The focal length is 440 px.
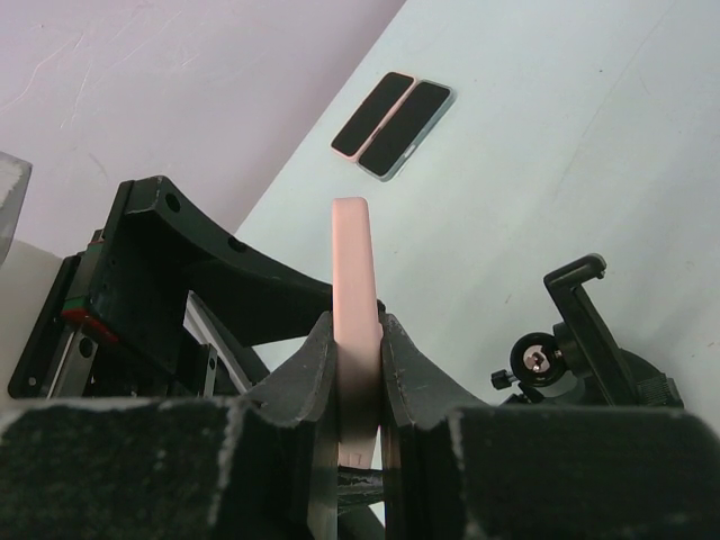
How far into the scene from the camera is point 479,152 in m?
0.51

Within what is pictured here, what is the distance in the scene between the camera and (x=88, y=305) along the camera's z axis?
13.4cm

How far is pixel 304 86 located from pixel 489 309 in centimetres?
53.6

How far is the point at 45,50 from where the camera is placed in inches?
21.38

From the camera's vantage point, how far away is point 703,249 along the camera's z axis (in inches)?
13.46

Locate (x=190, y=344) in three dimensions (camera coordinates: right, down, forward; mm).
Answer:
(-85, 35, 213)

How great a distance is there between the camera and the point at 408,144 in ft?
1.88

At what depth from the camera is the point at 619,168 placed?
408mm

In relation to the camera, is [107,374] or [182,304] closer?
[107,374]

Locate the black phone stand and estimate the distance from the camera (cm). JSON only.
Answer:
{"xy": [592, 343], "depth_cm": 19.1}

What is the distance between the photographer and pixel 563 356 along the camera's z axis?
0.20 m

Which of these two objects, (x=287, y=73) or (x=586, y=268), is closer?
(x=586, y=268)

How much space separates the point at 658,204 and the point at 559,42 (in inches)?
9.93

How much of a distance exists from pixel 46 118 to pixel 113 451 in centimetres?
70.7

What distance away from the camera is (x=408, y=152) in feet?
1.88

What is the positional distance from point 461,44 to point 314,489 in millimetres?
661

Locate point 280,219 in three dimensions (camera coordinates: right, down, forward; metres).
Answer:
(-0.131, -0.083, 0.685)
